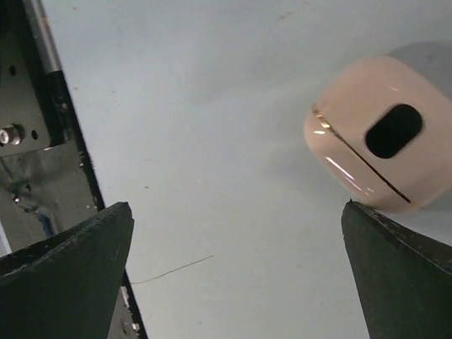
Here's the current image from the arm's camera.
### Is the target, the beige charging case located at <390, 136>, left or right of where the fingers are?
Right

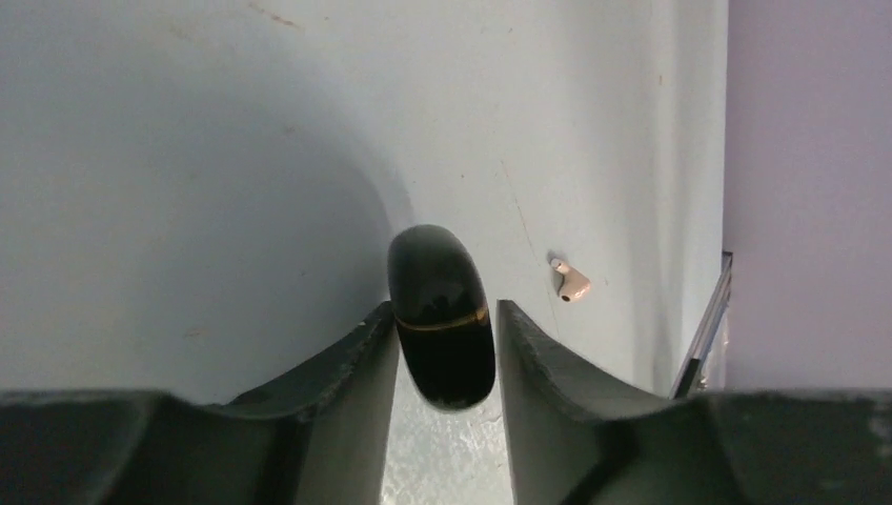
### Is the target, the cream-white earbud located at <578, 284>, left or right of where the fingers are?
Right

